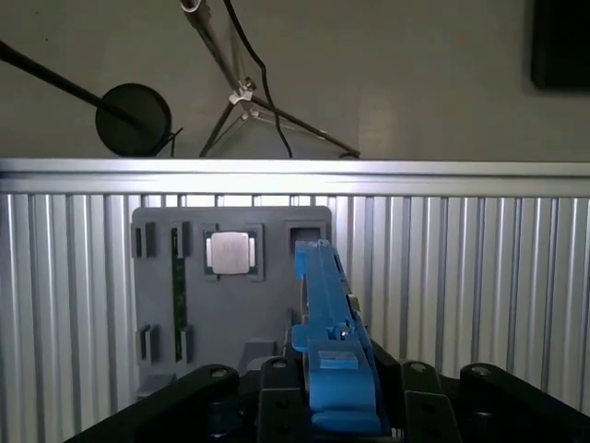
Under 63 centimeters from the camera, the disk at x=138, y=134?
No.
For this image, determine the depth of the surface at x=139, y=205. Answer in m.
0.388 meters.
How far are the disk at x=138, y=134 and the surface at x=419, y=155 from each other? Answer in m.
0.887 meters.
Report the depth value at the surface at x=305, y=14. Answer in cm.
118.1 centimeters.
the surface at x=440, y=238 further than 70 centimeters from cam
No.
